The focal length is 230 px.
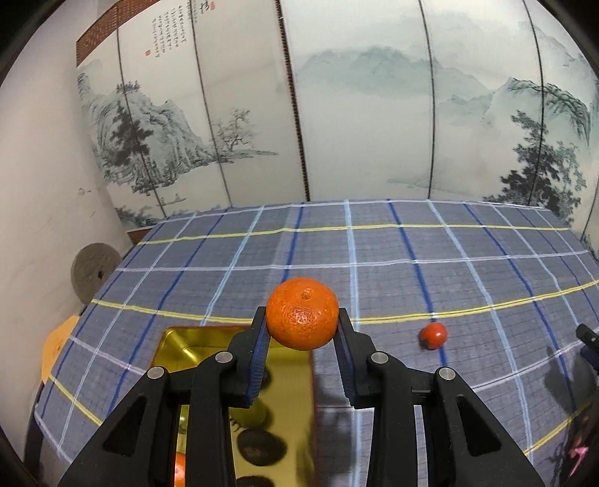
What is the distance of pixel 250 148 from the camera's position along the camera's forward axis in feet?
2.984

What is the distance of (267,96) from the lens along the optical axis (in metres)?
0.712

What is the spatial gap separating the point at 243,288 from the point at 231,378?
29.1 cm

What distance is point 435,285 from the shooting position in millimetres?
296

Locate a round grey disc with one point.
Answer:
[92, 275]

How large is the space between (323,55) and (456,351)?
0.852 m

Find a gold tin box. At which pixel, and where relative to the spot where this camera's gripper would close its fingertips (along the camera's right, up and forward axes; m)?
(176, 343), offset (-0.155, -0.079, 0.114)

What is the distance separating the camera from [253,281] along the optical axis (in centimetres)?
36.1

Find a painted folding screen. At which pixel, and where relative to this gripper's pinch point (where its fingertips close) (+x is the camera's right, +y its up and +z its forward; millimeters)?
(337, 112), offset (129, 516, 551)

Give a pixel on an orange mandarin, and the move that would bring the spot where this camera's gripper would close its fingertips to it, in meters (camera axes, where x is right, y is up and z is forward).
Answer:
(301, 313), offset (0.001, 0.009, -0.034)

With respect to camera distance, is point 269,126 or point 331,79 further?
point 269,126

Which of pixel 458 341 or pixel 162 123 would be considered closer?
pixel 458 341

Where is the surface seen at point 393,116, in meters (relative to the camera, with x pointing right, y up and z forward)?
(0.325, 0.475, 0.655)

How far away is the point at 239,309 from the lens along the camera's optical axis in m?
0.317

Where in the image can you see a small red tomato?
(433, 335)

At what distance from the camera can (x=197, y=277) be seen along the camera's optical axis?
15.18 inches

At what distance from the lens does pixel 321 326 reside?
0.096 meters

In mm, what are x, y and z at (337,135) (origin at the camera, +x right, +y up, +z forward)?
(133, 414, 735)

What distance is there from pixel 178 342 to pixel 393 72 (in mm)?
913

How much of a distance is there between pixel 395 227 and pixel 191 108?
1082 millimetres

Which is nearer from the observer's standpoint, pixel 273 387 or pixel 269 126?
pixel 273 387

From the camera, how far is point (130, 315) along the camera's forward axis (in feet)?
1.060
